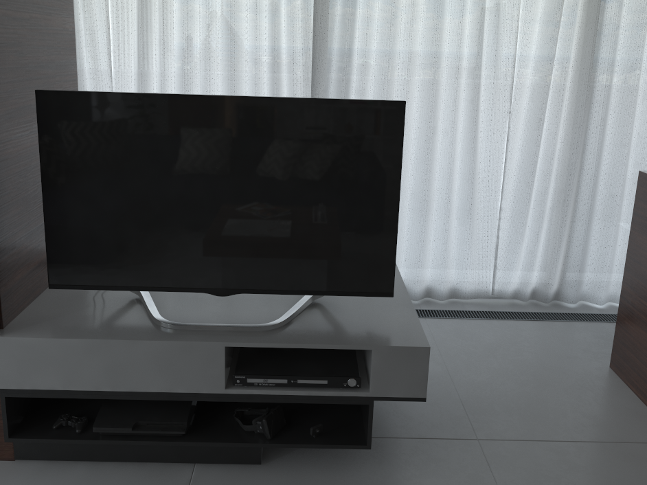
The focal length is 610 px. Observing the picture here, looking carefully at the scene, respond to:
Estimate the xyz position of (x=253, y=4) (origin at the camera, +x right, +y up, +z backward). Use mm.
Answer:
(-373, 1271, -3136)

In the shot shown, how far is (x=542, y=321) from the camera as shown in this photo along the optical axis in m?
3.46

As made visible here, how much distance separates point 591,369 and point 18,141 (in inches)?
105

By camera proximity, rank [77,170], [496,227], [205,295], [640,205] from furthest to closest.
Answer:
[496,227] > [640,205] > [205,295] > [77,170]

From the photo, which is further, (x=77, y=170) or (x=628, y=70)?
(x=628, y=70)

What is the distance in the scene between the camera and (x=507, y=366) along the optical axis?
2976mm

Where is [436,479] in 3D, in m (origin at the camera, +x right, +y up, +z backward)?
(0.39, -0.82, -2.21)

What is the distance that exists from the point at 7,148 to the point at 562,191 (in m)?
2.84

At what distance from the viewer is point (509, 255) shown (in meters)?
3.59

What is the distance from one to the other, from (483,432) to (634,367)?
0.84m

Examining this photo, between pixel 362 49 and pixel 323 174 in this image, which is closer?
pixel 323 174

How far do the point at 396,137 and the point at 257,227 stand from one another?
1.88ft

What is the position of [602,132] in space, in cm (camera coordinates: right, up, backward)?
(156, 61, -337)

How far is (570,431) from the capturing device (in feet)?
8.24

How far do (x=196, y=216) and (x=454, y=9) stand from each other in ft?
6.41

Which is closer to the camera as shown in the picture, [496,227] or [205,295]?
[205,295]

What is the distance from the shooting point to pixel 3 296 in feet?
6.67

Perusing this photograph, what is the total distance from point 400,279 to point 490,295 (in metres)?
1.26

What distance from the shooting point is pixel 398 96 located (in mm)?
3310

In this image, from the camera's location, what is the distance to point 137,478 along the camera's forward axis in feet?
7.06

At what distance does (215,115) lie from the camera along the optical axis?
1.99m

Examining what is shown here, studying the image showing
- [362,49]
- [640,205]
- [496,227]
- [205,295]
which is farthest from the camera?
[496,227]

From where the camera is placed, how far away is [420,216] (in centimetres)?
348
